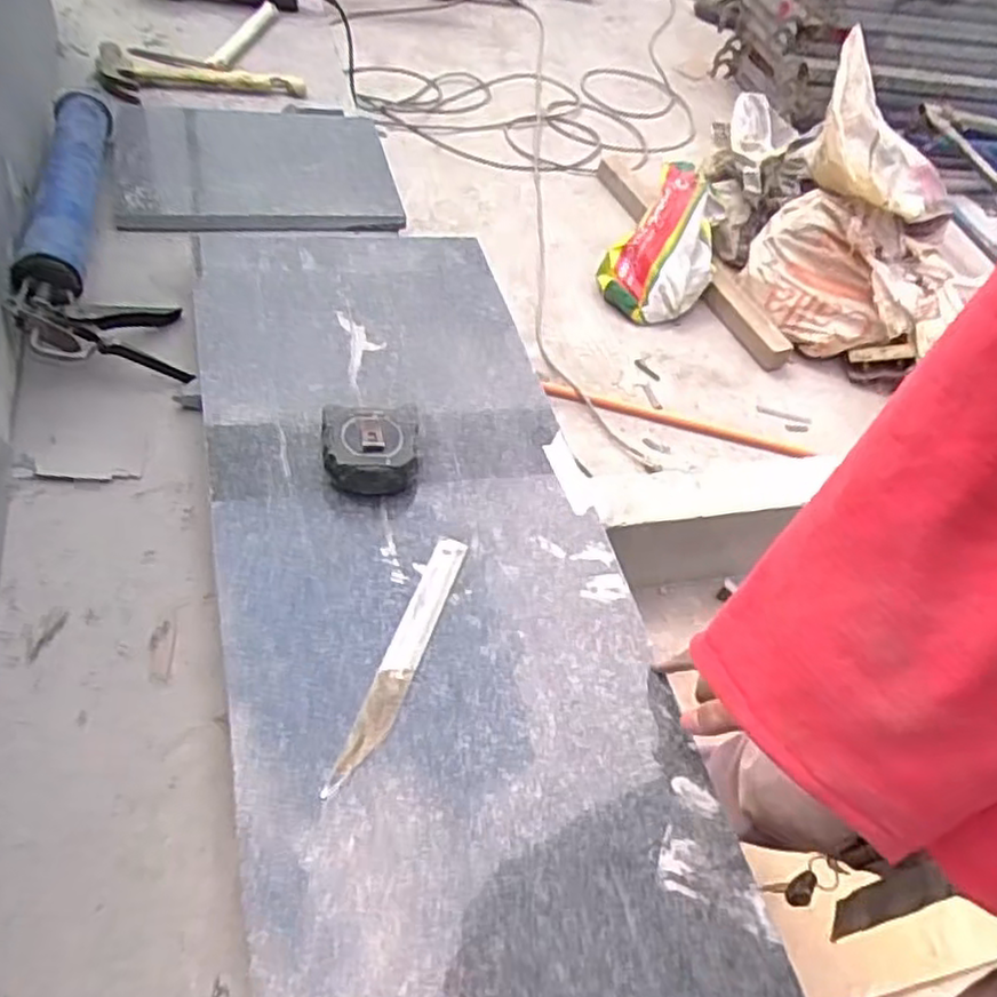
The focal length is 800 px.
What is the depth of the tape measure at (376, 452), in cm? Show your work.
Edge pixels: (321, 449), (419, 449)
Physical span across the line of sight ~ 8.5 cm
Span in pixels = 419 - 321 = 98 px
Distance from the camera = focal length * physical span / span in pixels = 800 * 8.5 / 98 = 69.4 cm
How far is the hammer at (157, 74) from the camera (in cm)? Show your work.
Edge pixels: (96, 58), (305, 97)
Physical span across the line of sight ~ 30.6 cm
Span in pixels = sqrt((305 - 96)**2 + (97 - 58)**2) = 213 px
Distance from the camera = focal length * physical span / span in pixels = 800 * 30.6 / 213 = 114.9 cm
